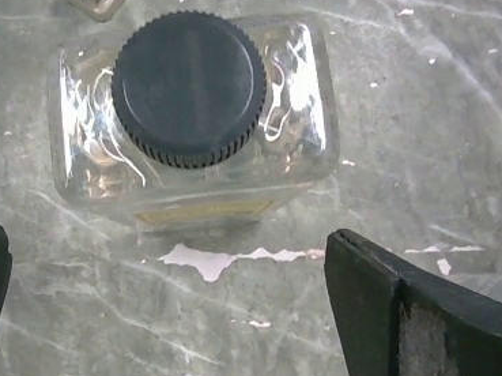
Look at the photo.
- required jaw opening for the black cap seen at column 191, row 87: 35 millimeters
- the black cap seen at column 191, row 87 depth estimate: 119 millimeters
